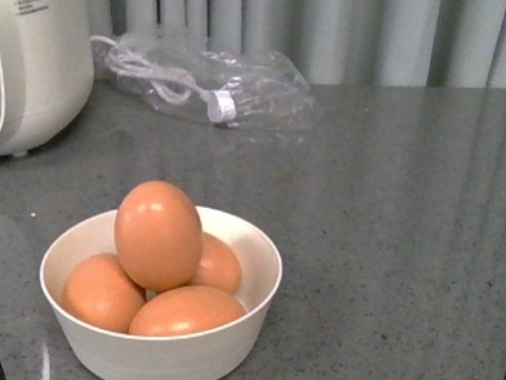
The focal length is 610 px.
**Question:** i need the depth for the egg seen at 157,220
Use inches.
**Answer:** Approximately 11.0 inches

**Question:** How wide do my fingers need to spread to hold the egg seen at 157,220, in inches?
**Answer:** Approximately 1.6 inches

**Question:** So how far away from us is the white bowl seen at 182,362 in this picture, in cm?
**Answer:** Approximately 26.7 centimeters

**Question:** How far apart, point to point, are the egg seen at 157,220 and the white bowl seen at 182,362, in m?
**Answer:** Approximately 0.064 meters

